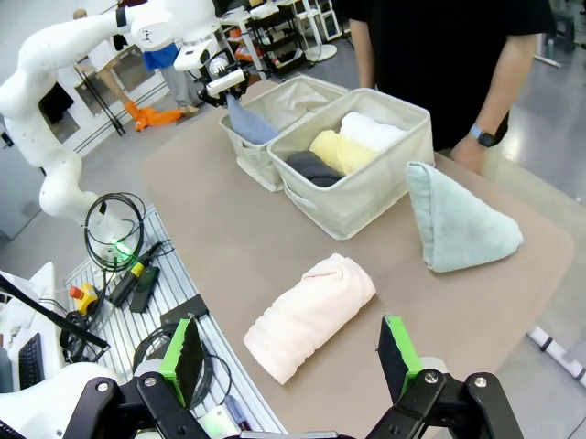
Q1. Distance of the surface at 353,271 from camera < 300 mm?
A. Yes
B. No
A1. B

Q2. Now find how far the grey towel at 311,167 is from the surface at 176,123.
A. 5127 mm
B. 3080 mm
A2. B

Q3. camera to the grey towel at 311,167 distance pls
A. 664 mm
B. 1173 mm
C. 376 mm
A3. A

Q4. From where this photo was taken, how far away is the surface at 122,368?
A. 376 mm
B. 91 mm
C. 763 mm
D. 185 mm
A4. C

